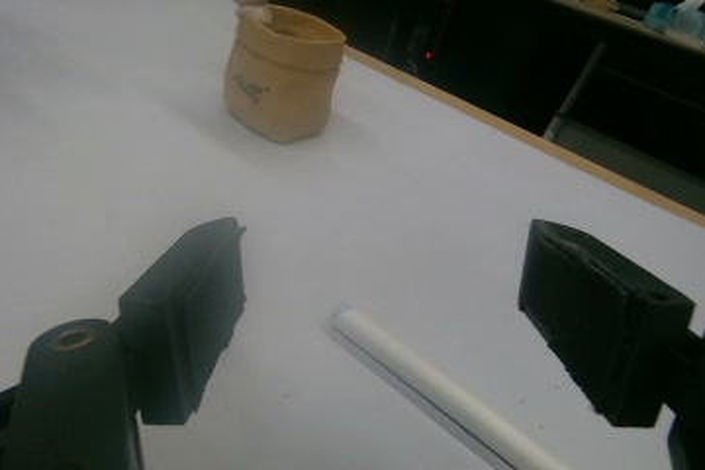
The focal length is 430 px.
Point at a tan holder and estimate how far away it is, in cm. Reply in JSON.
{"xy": [282, 71], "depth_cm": 28.4}
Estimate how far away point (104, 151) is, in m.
0.26
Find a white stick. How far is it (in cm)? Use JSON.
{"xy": [433, 390], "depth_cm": 18.0}
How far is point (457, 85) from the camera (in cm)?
185.5
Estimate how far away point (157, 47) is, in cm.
40.6
